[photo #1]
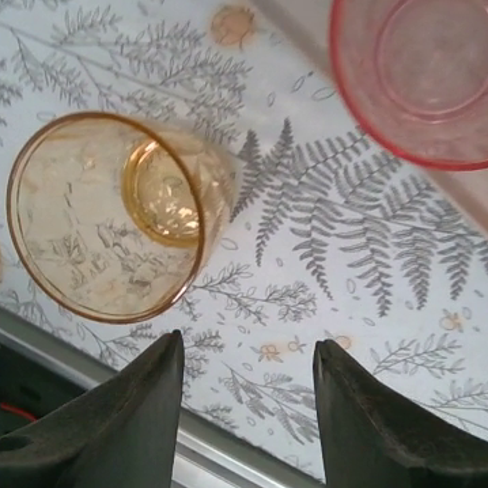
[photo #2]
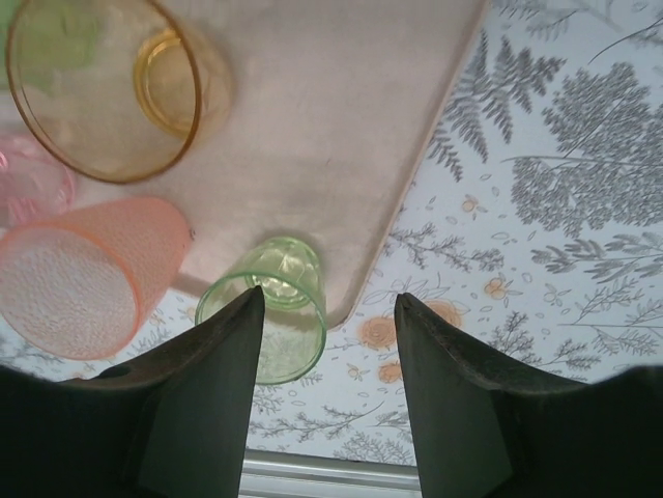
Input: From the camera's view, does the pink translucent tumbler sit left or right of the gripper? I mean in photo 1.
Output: Right.
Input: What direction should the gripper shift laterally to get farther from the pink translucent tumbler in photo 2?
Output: Right.
